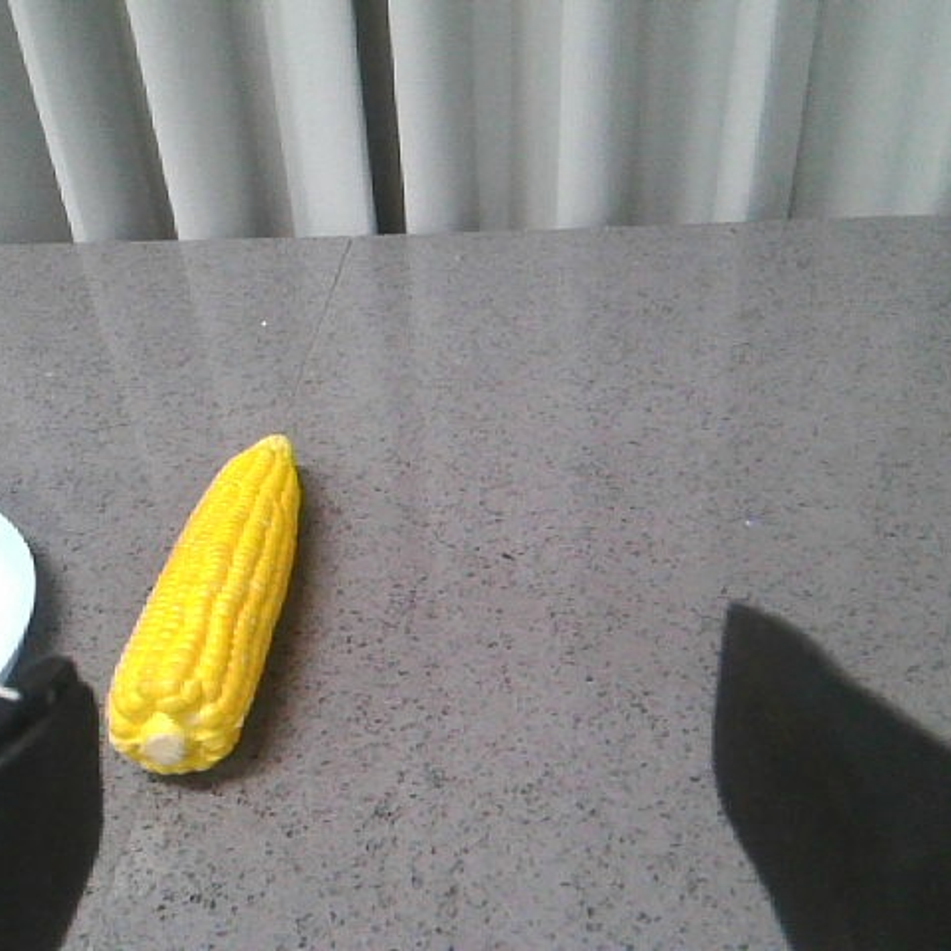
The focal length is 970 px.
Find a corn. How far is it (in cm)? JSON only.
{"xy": [191, 664], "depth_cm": 32.3}
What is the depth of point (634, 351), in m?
0.559
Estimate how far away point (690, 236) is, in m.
0.681
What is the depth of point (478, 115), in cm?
69.9
